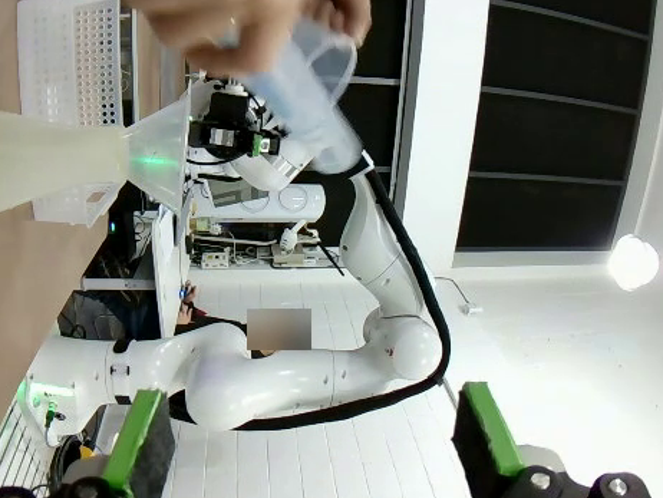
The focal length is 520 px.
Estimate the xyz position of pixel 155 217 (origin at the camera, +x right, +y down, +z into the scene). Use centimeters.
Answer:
(-67.1, -12.2, 190.6)

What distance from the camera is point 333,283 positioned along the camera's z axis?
5224 millimetres

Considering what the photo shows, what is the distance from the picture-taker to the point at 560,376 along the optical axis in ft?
12.52

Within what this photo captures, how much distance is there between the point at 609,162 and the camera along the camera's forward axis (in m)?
5.16

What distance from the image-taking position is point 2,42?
0.44 metres

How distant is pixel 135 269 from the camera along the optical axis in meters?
2.47

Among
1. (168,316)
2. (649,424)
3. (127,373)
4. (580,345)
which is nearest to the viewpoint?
(127,373)

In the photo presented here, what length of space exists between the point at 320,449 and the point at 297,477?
28.0 cm

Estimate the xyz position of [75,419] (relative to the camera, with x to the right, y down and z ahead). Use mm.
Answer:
(-464, 311, 829)

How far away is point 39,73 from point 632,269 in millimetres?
2927

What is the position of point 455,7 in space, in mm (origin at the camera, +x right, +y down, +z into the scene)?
(1125, -2159, 4228)

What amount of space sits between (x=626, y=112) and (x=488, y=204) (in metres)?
1.89

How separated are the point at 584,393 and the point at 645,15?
3873mm

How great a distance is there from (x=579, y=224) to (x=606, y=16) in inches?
92.72

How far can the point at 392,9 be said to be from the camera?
4535 millimetres

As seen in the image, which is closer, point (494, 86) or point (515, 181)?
point (494, 86)

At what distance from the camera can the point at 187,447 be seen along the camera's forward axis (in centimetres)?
312.5

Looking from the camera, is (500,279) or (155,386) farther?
(500,279)

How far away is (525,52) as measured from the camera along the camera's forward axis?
4497mm

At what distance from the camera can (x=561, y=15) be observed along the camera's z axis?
4327 millimetres

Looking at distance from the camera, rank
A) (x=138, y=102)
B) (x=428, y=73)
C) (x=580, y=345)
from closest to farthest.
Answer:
(x=138, y=102) → (x=580, y=345) → (x=428, y=73)

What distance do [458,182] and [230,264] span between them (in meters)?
2.48

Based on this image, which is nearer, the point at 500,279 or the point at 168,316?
the point at 168,316
